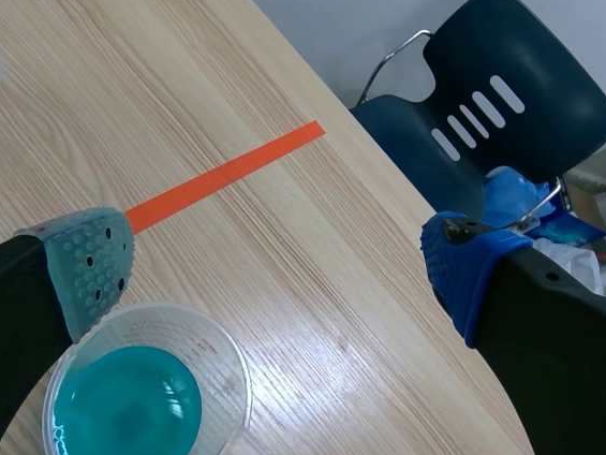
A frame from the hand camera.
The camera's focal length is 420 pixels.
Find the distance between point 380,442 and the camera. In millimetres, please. About 336 mm.
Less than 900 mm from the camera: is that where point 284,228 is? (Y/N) Y.
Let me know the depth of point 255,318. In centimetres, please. About 33.3 cm.
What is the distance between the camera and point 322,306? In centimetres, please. About 36.8 cm.
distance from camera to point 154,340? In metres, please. About 0.231 m.
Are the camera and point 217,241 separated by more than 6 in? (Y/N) Y.
